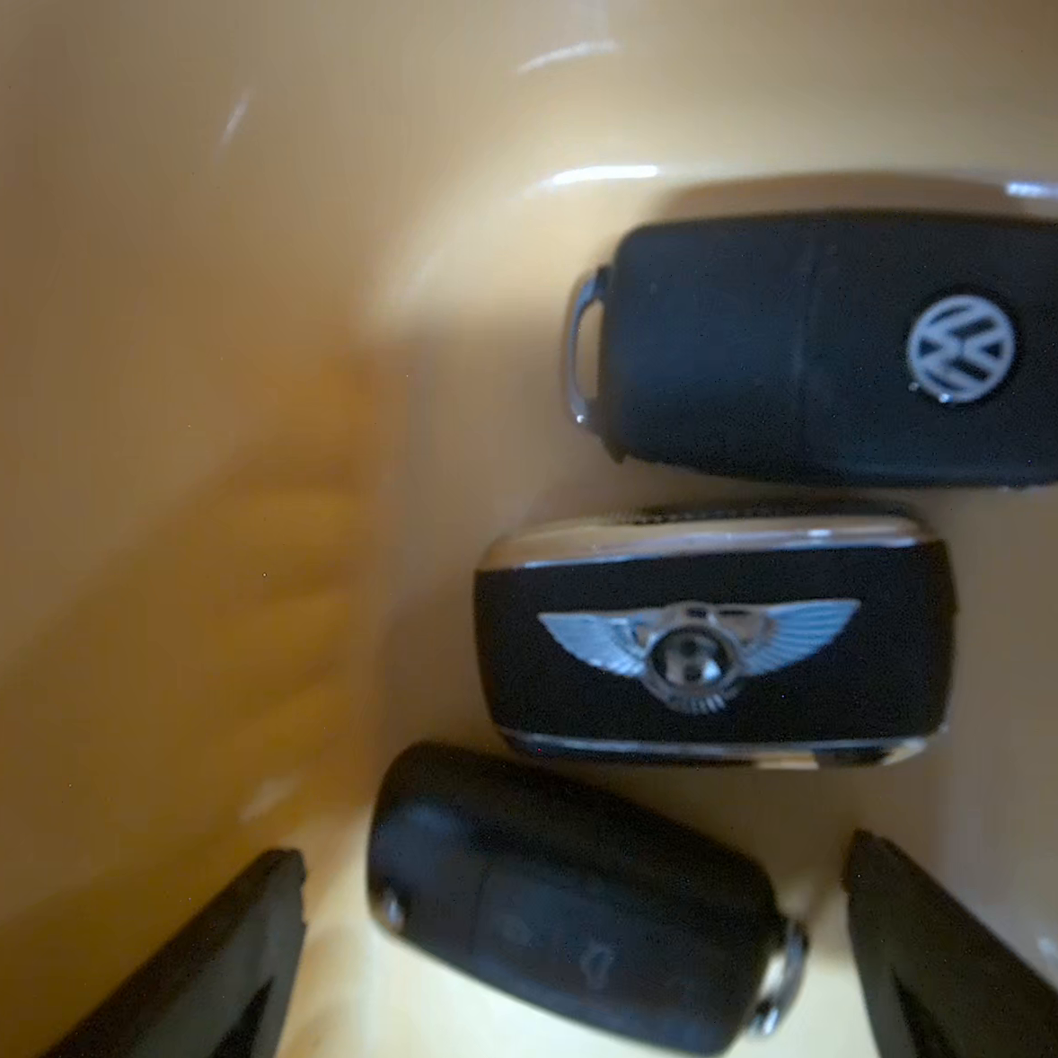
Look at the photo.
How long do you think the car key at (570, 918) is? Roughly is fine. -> 7 centimeters.
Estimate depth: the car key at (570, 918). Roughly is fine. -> 9 centimeters.
